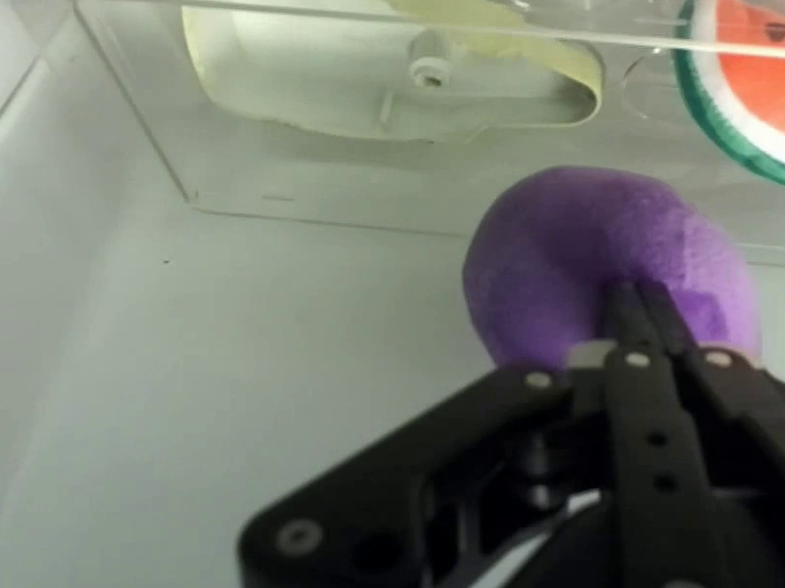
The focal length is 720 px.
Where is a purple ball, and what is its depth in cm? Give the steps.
Pixel: (585, 229)
Edges: (463, 273), (743, 259)
Size in the image = sqrt((743 - 463)^2 + (273 - 259)^2) = 280 px
True size: about 7.0 cm
Distance = focal length * true size / size in the image = 720 * 7.0 / 280 = 18.0 cm
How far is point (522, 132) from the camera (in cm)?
31.9
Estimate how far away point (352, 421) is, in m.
0.260
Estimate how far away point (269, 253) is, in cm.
29.6
